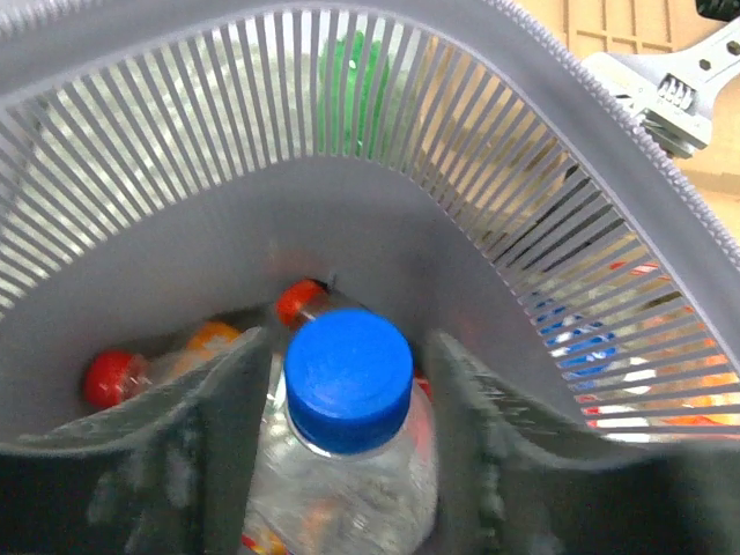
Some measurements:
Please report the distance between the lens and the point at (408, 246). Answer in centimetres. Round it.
Roughly 26 centimetres
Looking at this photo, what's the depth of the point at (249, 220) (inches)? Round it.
Roughly 10 inches
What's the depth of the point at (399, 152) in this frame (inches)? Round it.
Roughly 9 inches
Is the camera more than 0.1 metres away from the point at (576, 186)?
Yep
